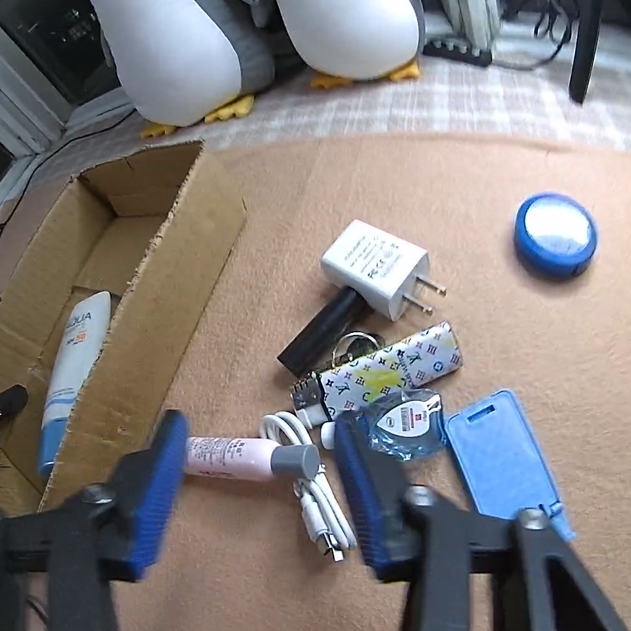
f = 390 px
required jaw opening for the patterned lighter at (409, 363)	20 mm
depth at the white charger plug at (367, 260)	186 mm
